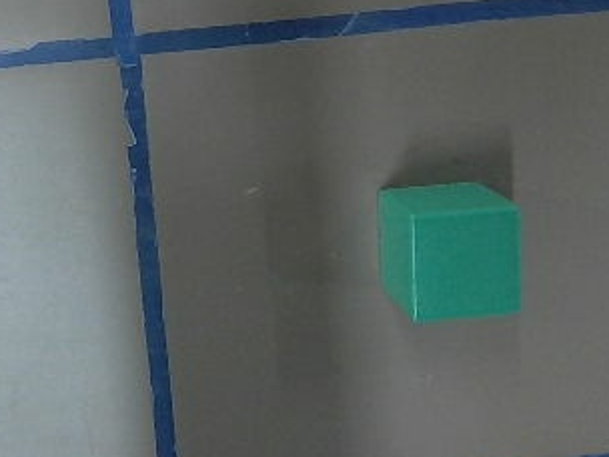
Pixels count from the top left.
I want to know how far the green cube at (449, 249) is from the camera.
Roughly 39.9 cm.
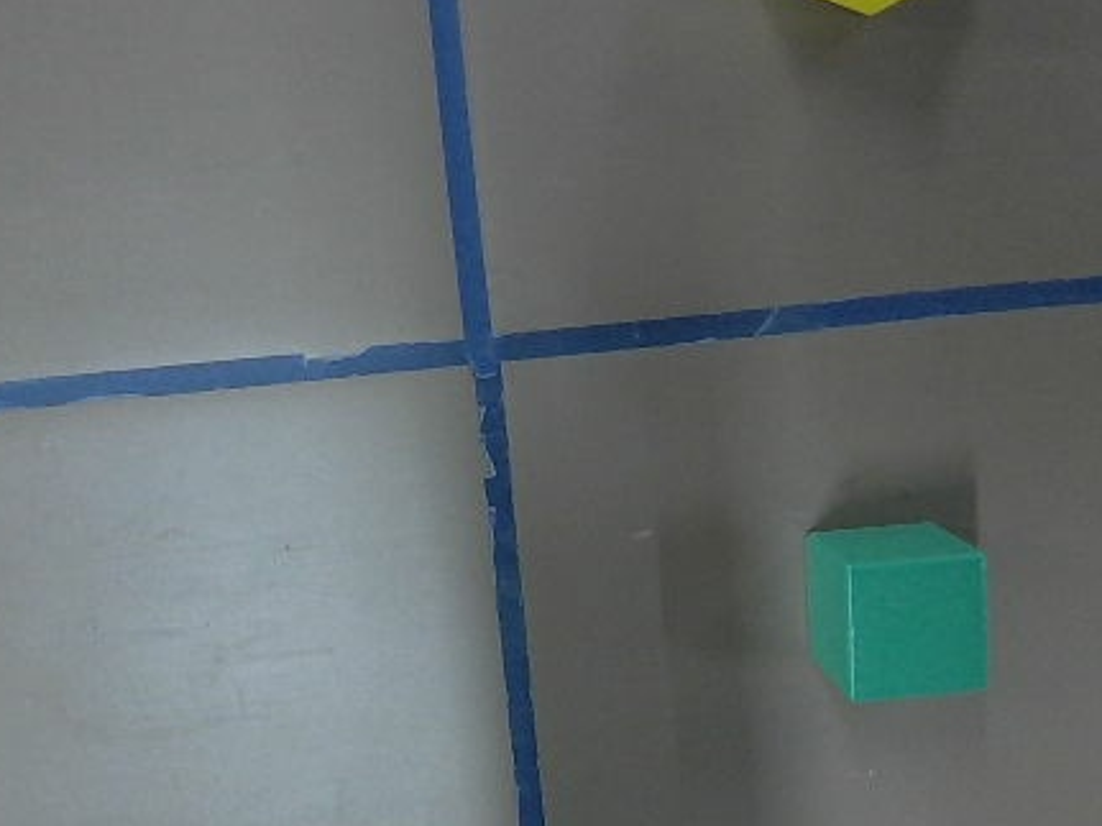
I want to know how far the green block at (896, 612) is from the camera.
Roughly 39.9 cm.
